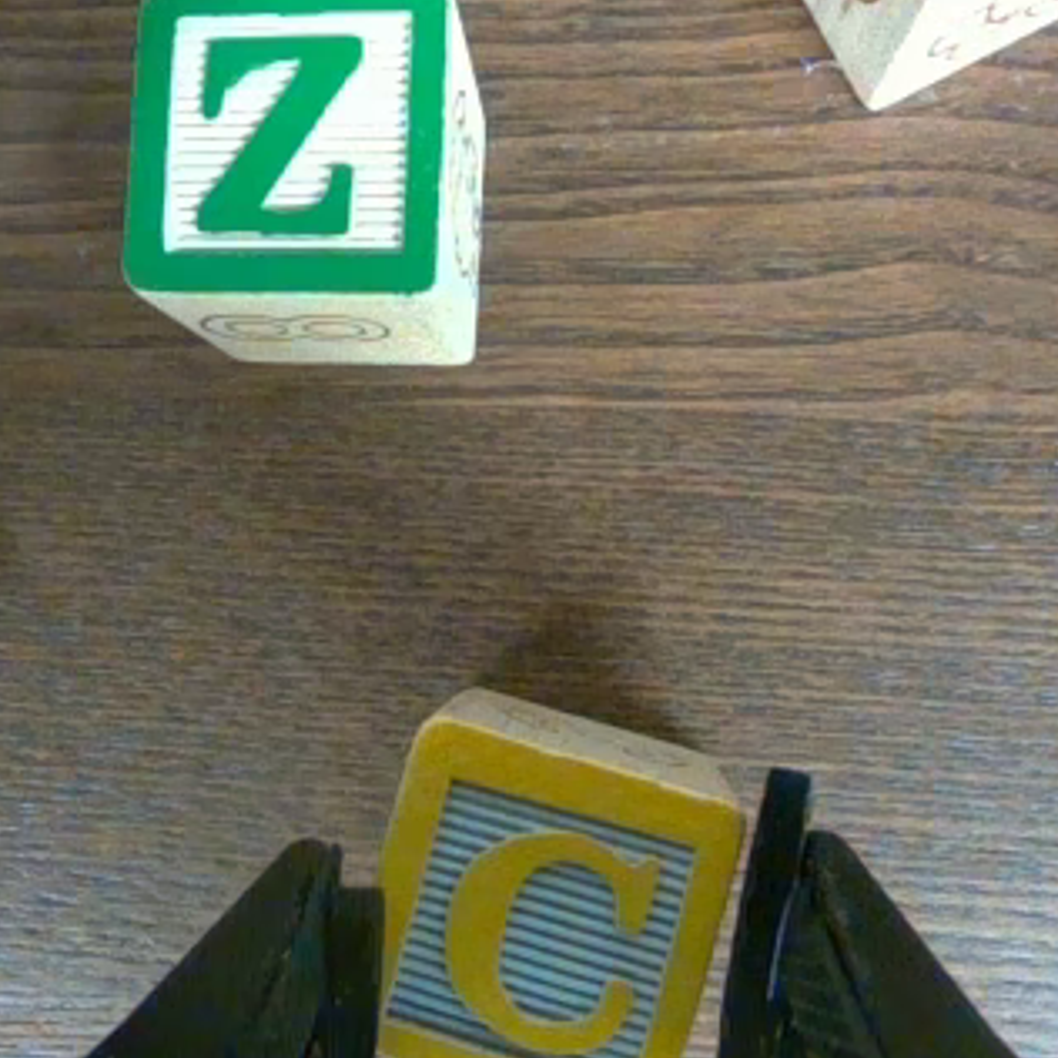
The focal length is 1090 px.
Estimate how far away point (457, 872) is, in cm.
9.5
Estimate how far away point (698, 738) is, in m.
0.123
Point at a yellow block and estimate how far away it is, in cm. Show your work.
Pixel: (567, 825)
Edges: (383, 861), (712, 955)
Size in pixels = sqrt((712 - 383)**2 + (955 - 861)**2) = 342 px
Physical size ~ 2.9 cm
Depth = focal length * physical size / size in pixels = 1090 * 2.9 / 342 = 9.2 cm
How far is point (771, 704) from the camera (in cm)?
12.2
